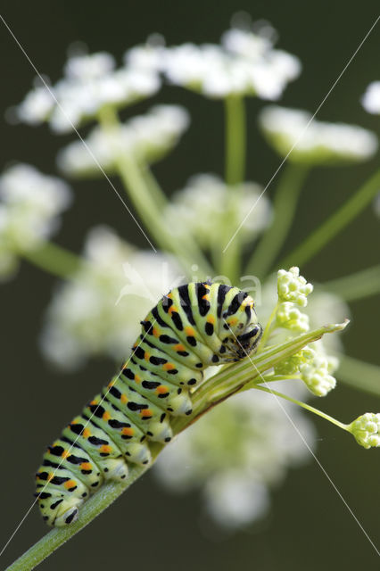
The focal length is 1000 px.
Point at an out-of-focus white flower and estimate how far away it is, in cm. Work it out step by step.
Location: (236, 456)
Edge pixels: (170, 490), (302, 415)
Apparent span = √((302 - 170)² + (490 - 415)²) = 152 px
Actual span ≈ 2.3 cm
Distance = focal length · actual span / apparent span = 1000 · 2.3 / 152 = 15.1 cm
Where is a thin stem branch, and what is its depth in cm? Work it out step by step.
Location: (178, 425)
Edge pixels: (7, 569), (344, 323)
Apparent span = √((344 - 7)² + (569 - 323)²) = 417 px
Actual span ≈ 4.0 cm
Distance = focal length · actual span / apparent span = 1000 · 4.0 / 417 = 9.6 cm
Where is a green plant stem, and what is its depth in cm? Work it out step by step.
Location: (152, 202)
Edge pixels: (98, 114), (205, 275)
Apparent span = √((205 - 98)² + (275 - 114)²) = 193 px
Actual span ≈ 2.6 cm
Distance = focal length · actual span / apparent span = 1000 · 2.6 / 193 = 13.5 cm
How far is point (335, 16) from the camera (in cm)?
19.4
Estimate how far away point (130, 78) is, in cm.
14.7
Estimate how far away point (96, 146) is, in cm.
15.3
